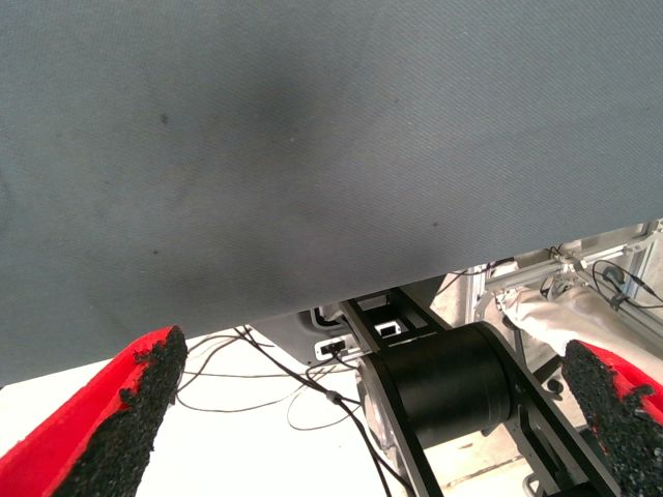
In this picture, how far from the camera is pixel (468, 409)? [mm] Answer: Approximately 448mm.
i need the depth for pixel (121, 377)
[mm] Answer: Depth: 73mm.
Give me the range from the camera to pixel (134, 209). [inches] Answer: 5.1in, roughly.
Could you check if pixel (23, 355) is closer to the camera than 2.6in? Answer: No.
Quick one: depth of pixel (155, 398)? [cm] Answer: The camera is 7.9cm from pixel (155, 398).
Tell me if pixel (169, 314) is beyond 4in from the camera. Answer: Yes.
